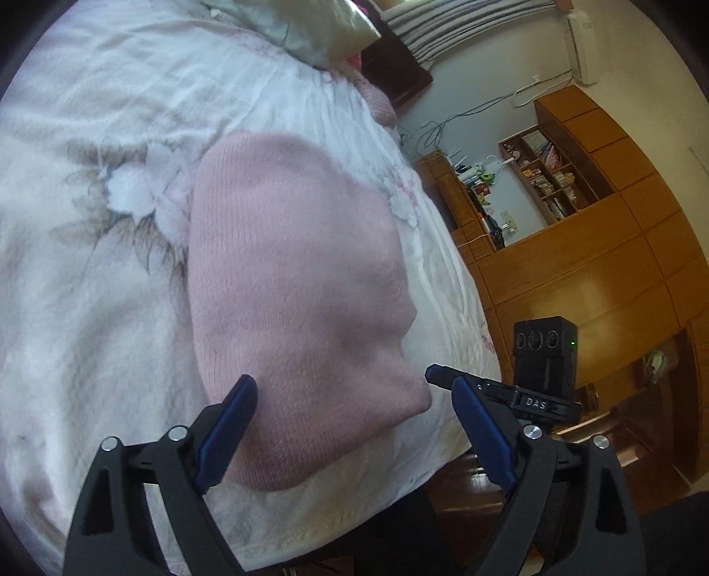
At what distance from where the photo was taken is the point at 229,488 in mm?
122

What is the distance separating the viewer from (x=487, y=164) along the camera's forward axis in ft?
7.89

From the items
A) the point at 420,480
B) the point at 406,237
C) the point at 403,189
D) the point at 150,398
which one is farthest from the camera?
the point at 403,189

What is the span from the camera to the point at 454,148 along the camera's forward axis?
2239 mm

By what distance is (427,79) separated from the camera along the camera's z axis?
145.4cm

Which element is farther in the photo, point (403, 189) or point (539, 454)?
point (403, 189)

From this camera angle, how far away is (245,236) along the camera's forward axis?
0.14m

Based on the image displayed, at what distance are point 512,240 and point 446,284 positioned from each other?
82.03 inches

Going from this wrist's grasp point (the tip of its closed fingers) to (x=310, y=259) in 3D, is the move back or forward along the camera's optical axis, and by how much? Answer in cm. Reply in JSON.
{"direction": "forward", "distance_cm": 2.8}

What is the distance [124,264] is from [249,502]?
6.51 inches

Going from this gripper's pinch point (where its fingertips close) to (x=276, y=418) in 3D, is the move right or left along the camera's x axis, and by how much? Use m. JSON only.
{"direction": "left", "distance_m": 0.038}

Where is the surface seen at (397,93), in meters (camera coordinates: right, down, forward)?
(0.317, -1.498, 1.534)

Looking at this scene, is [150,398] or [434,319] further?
[434,319]

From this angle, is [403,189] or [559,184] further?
[559,184]

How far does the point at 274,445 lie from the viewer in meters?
0.12

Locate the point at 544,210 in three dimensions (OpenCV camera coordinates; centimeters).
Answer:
(176.3, -82.8, 195.2)

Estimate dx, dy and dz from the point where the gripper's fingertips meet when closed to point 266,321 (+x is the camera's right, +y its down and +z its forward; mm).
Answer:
(-44, -24, 3)

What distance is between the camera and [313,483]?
0.17 m

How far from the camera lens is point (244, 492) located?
12.9 cm

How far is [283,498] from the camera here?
15.3 centimetres

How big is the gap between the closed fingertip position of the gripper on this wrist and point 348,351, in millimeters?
46

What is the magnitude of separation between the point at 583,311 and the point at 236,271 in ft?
6.43

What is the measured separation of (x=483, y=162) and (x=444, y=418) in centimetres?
289.6

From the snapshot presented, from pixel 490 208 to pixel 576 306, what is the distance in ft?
4.85

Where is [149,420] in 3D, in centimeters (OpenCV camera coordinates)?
(-10.5, 6.2, 10.1)

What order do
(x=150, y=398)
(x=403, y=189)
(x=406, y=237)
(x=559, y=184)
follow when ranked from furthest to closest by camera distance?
(x=559, y=184)
(x=403, y=189)
(x=406, y=237)
(x=150, y=398)

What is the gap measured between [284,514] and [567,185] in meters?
2.87
